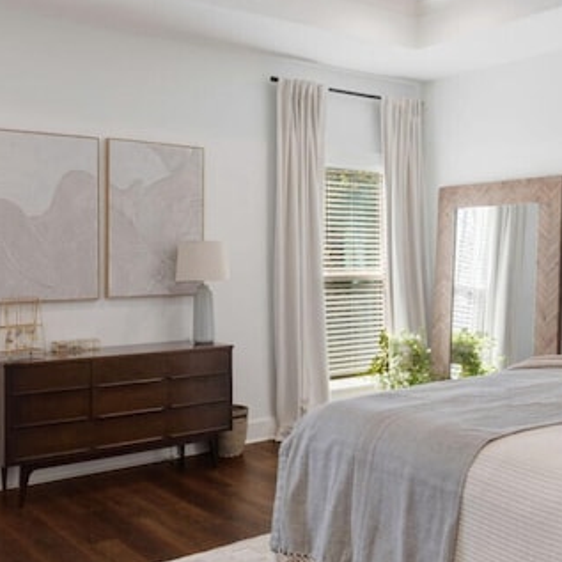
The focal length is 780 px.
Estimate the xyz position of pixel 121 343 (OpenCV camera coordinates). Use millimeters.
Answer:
(-975, 376, 4801)

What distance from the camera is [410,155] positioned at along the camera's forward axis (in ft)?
20.3

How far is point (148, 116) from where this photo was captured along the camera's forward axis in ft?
16.0

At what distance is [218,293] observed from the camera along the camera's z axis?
524cm

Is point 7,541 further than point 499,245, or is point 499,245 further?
point 499,245

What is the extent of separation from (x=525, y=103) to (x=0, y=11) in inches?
140

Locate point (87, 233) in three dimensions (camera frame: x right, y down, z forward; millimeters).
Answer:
(-1145, -286, 4629)

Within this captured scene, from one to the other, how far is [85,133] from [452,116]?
2.94 metres

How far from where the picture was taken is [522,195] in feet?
18.3

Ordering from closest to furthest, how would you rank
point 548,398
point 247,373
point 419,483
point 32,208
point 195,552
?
1. point 419,483
2. point 548,398
3. point 195,552
4. point 32,208
5. point 247,373

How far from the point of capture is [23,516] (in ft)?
12.8

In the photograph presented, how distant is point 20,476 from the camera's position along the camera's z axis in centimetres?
418

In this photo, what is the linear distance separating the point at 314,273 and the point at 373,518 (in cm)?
338

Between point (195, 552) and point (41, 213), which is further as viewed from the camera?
point (41, 213)

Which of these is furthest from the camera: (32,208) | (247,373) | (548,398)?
(247,373)

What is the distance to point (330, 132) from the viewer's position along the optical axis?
584cm

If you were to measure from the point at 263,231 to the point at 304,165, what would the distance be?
0.56 metres

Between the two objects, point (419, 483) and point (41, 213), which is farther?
point (41, 213)

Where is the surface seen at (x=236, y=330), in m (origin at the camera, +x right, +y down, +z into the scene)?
(-0.30, 0.33, 5.31)

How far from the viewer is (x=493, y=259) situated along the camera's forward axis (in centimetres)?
576

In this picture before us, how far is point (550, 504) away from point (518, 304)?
3962 mm

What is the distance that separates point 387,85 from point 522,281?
72.9 inches

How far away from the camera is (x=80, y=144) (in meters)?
4.60
